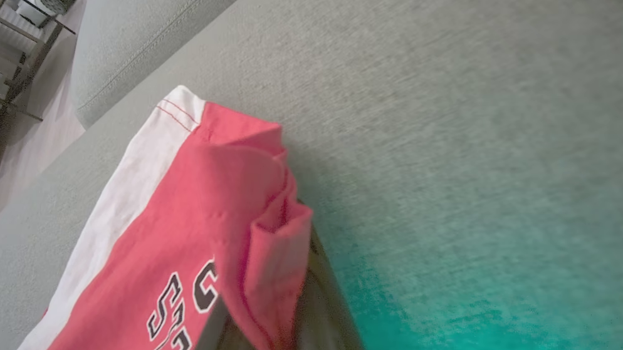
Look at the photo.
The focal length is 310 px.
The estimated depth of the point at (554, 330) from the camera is 8 centimetres.
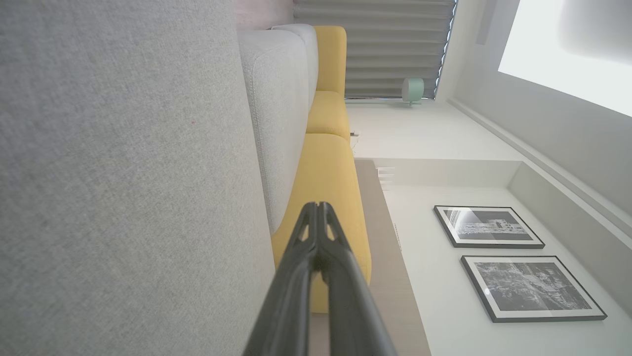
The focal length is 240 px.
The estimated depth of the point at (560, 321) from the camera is 114 centimetres.
